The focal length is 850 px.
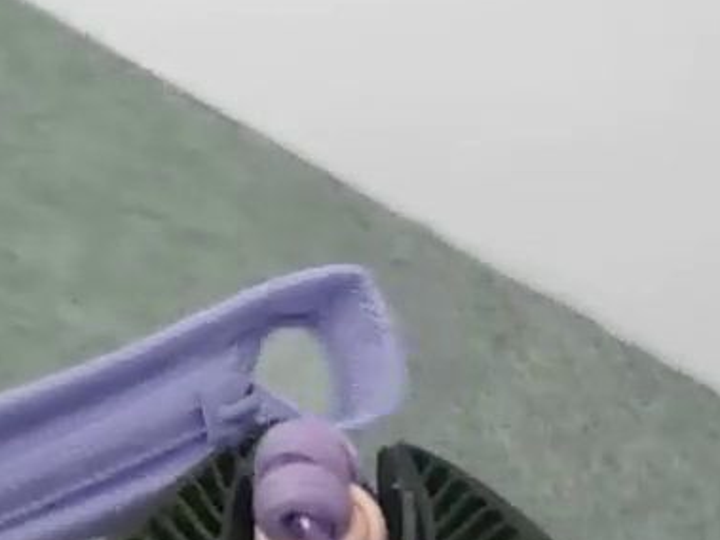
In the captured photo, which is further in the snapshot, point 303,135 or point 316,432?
point 303,135

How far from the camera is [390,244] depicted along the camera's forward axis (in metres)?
0.428

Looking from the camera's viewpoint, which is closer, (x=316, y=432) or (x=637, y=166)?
(x=316, y=432)

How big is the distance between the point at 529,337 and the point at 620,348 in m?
0.055

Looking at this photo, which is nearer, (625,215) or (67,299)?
(67,299)

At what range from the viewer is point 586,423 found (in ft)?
1.315

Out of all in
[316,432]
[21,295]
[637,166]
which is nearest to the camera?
[316,432]

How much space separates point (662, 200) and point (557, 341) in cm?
9.5

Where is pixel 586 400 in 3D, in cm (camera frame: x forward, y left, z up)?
(41.0, -11.0, -6.3)

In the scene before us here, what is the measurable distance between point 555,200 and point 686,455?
0.486 ft

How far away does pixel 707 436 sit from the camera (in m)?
0.424

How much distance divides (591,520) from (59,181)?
0.273 m

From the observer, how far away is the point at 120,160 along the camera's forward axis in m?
0.396

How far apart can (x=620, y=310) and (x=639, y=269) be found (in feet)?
0.094

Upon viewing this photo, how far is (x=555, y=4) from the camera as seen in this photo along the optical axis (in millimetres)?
396

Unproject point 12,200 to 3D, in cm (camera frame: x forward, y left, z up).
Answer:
(36.3, 14.3, 2.8)

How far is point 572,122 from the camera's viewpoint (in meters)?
0.431

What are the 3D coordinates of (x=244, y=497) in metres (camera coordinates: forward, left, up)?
(0.116, 0.016, -0.031)

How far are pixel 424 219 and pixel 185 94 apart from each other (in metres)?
0.142

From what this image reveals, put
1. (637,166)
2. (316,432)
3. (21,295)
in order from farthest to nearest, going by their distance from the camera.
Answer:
(637,166)
(21,295)
(316,432)

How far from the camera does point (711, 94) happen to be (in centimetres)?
40.1

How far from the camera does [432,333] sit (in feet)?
1.320

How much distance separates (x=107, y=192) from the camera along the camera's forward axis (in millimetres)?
382
